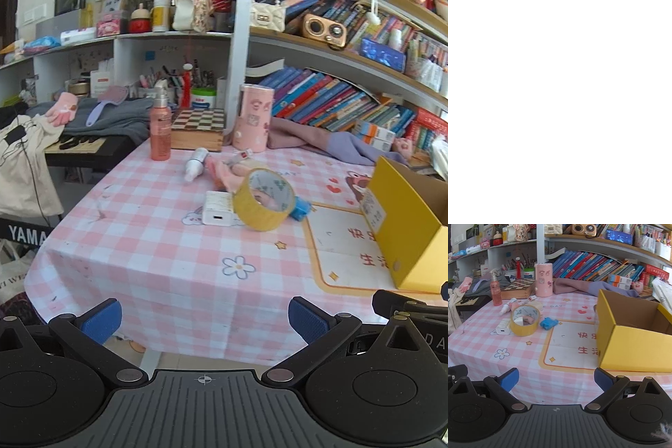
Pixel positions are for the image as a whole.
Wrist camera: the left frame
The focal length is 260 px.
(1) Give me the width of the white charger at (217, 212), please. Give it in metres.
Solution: ~0.041 m
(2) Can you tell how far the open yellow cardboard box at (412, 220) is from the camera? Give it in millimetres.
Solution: ~274 mm
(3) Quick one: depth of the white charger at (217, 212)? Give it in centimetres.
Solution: ~35.5 cm
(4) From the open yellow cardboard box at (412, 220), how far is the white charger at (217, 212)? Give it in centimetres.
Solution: ~28.3 cm
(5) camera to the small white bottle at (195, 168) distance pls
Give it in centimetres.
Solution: ~44.9 cm
